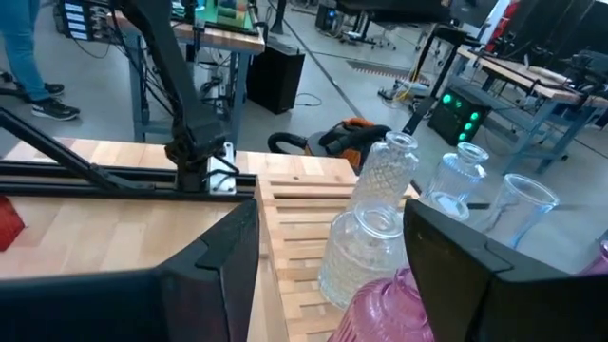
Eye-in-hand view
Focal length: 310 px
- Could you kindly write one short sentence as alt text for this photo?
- A gripper reaches towards clear and pink glass vessels on a slatted wooden surface in a workshop.
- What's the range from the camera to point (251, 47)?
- 1.659 metres
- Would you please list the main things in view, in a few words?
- Glass vessels, gripper fingers, wooden table, workbenches, cables
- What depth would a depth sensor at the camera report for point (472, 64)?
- 3.277 metres
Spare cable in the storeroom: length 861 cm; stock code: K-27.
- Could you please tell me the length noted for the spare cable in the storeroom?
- 861 cm
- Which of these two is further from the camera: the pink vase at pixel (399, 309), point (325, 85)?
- Point (325, 85)
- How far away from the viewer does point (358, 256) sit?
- 0.258 metres
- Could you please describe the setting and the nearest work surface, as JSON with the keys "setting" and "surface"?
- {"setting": "indoor workshop or lab", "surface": "light wooden tabletop with a slatted section"}
